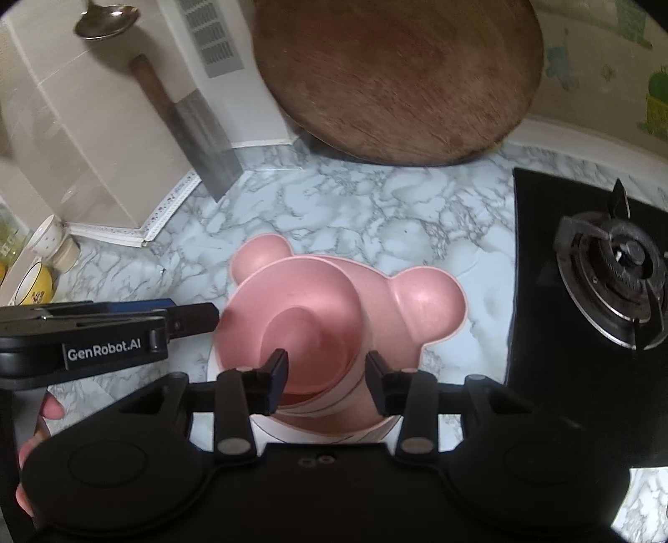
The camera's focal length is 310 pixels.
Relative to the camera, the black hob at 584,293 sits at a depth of 25.6cm.
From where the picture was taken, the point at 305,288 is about 23.9cm away.
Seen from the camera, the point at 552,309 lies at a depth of 26.5cm.
